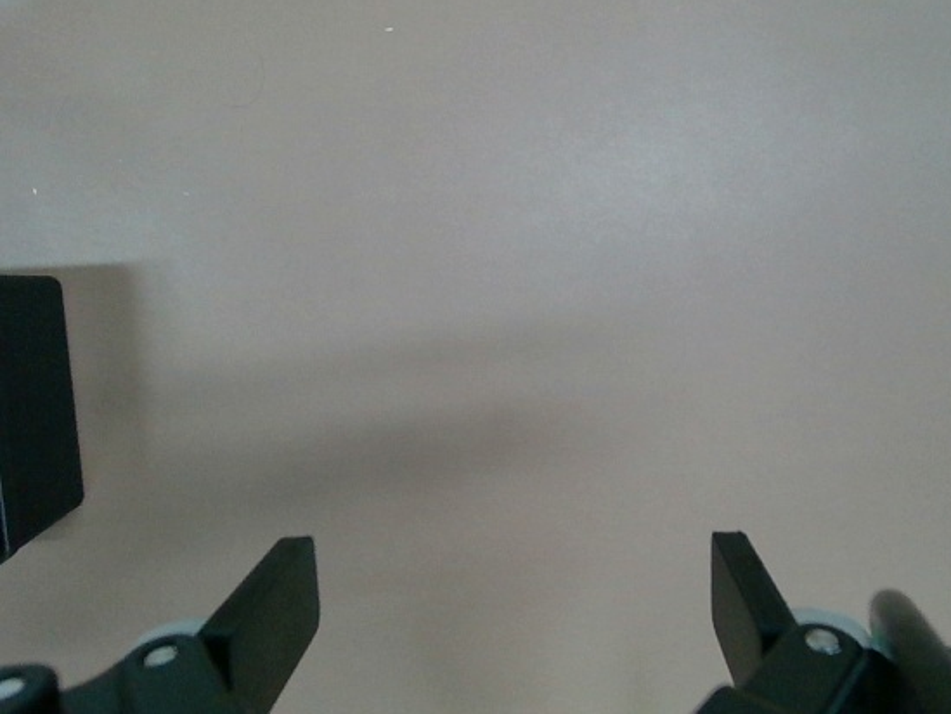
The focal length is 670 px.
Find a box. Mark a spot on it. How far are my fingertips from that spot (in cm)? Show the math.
Where the fingertips would meet: at (514, 544), depth ≈ 16.4 cm
Box: at (35, 402), depth ≈ 56.9 cm
Ahead = object depth − fingertip depth = 56.9 − 16.4 = 40.5 cm
Right of the fingertips ≈ -43.8 cm
Down from the fingertips ≈ 2.8 cm
Distance = √(ahead² + right² + down²) = √(40.5² + (-43.8)² + 2.8²) = 59.7 cm
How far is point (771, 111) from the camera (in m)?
0.607
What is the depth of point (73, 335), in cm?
62.5
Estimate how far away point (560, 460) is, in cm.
63.6
